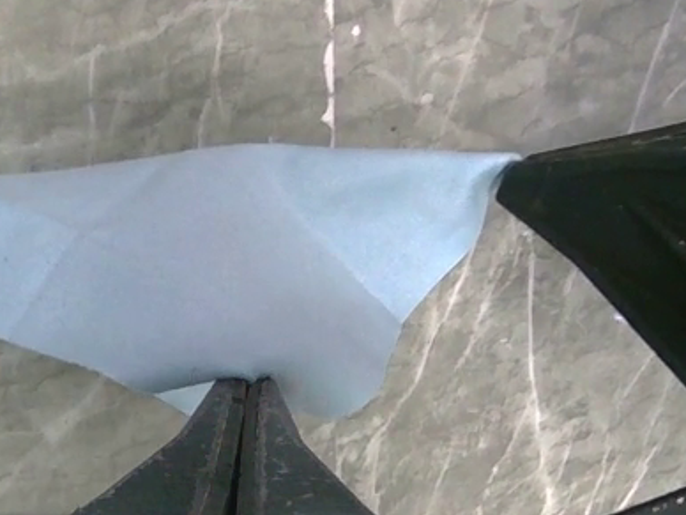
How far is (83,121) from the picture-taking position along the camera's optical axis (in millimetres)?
185

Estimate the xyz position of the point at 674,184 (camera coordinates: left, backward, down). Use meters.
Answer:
(-0.071, -0.170, -0.015)

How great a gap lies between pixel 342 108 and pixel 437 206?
0.039 meters

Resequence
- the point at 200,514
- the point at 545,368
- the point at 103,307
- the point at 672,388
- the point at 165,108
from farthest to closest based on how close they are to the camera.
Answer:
1. the point at 672,388
2. the point at 545,368
3. the point at 165,108
4. the point at 103,307
5. the point at 200,514

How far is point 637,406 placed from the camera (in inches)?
12.58

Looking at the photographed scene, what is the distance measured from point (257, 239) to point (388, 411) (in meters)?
0.092

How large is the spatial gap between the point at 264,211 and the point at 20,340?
0.066 m

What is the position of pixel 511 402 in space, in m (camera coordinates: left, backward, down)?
(-0.061, -0.282, 0.053)

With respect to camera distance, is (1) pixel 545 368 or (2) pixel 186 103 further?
(1) pixel 545 368

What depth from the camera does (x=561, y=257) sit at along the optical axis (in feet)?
0.913

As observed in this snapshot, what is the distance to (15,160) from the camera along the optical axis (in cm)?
17.9

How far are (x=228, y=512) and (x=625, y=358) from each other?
0.841 feet

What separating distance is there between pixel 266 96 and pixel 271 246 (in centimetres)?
4.5

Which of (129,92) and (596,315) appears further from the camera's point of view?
(596,315)

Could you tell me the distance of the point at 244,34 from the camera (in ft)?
0.663

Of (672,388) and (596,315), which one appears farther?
(672,388)

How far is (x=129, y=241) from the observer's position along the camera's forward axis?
17.3cm

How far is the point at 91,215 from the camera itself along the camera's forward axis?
17.0 centimetres

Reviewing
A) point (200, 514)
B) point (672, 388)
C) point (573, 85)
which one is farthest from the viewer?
point (672, 388)

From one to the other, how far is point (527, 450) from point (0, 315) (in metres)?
0.202

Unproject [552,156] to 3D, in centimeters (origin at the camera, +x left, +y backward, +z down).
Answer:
(-5.2, -19.6, -2.5)

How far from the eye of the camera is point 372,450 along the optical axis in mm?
253

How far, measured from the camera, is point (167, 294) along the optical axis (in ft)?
0.576
